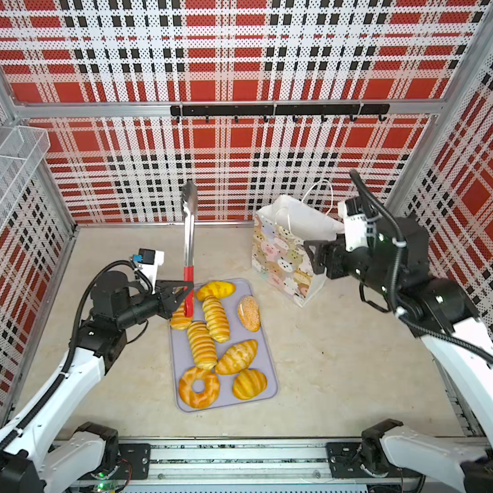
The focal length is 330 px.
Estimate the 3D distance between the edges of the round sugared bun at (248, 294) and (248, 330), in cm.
10.3
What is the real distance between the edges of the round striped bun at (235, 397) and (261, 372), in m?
0.089
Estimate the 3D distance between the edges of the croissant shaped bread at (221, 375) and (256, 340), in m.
0.132
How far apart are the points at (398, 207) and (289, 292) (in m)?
0.532
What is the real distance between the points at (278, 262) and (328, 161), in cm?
40.1
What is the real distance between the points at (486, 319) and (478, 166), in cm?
37.9
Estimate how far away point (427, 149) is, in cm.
98.4
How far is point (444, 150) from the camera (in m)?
0.945
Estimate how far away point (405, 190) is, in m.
1.103
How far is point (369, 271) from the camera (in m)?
0.537
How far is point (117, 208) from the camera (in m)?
1.228
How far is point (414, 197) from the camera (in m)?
1.089
